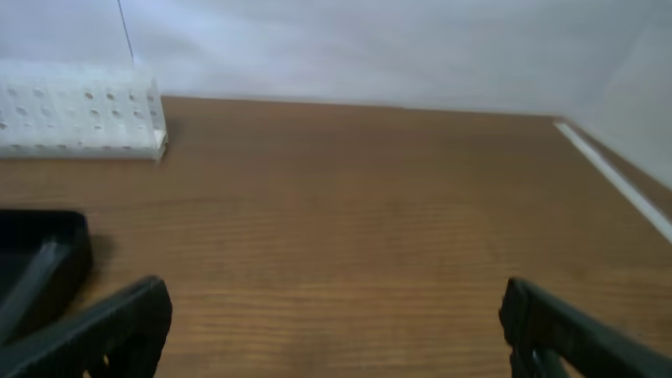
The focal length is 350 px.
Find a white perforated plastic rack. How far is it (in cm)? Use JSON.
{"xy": [82, 110], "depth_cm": 36.8}
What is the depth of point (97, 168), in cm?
38.6
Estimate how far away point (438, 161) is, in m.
0.482
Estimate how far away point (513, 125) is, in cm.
61.4
